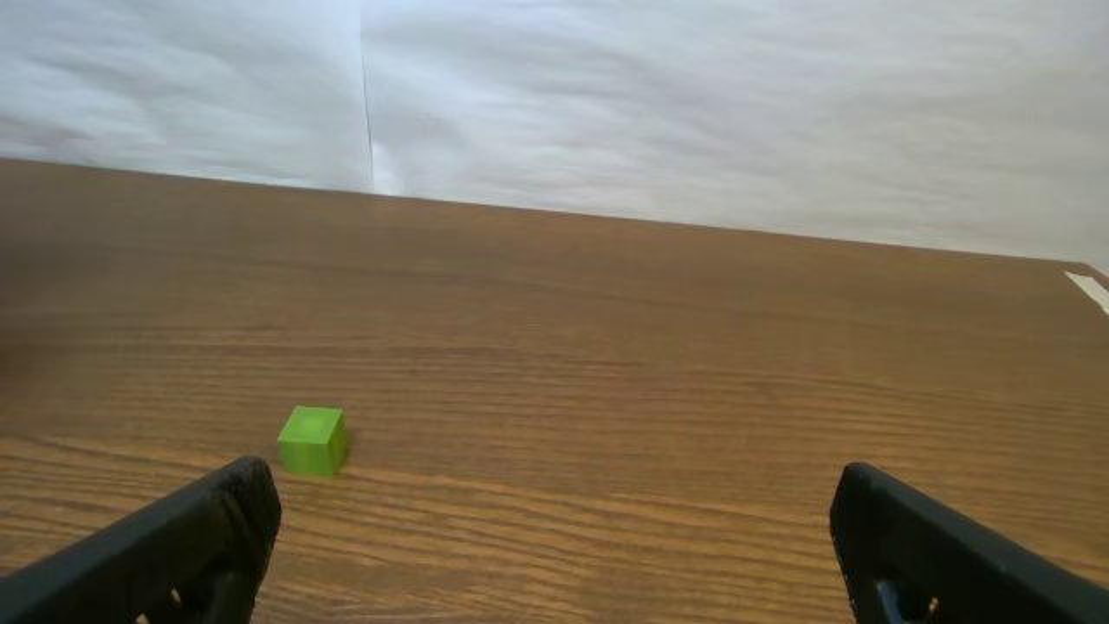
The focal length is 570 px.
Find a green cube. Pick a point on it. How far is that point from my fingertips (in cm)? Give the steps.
Where the fingertips would meet: pixel (553, 492), depth: about 9.9 cm
Green cube: pixel (314, 441), depth: about 29.5 cm
Forward = object depth - fingertip depth = 29.5 - 9.9 = 19.6 cm
Right of the fingertips: about -12.4 cm
Down from the fingertips: about 3.4 cm
Straight-line distance = sqrt(forward^2 + right^2 + down^2) = sqrt(19.6^2 + (-12.4)^2 + 3.4^2) = 23.4 cm
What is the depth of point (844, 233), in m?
0.634
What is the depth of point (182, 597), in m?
0.078
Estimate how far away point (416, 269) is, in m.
0.507
